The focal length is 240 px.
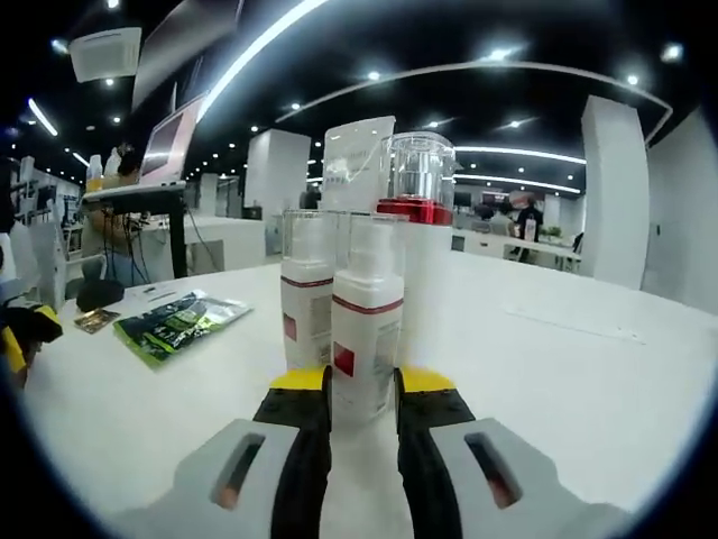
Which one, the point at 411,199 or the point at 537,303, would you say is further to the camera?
the point at 537,303

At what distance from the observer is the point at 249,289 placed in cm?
35.9

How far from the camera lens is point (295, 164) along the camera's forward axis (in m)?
4.706

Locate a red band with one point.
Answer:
[367, 310]

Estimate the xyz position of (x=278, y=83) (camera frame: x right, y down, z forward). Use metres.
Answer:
(-1.235, -2.655, 2.562)

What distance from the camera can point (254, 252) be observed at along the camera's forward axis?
76.63 inches

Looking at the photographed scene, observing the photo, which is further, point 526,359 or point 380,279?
point 526,359

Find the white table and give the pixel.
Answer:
[583, 371]

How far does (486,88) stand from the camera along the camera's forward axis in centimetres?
212.0

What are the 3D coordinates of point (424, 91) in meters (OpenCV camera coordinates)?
(0.868, -2.462, 2.632)

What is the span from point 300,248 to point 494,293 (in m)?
0.410

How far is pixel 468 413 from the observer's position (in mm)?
68

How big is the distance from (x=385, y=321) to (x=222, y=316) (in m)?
0.224

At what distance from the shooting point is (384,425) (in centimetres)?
12.8

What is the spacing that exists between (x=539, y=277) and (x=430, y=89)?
3201 mm

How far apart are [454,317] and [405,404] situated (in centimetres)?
25.7

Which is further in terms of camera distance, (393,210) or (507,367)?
(507,367)

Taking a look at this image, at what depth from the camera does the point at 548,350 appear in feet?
0.668

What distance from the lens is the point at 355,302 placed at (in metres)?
0.099
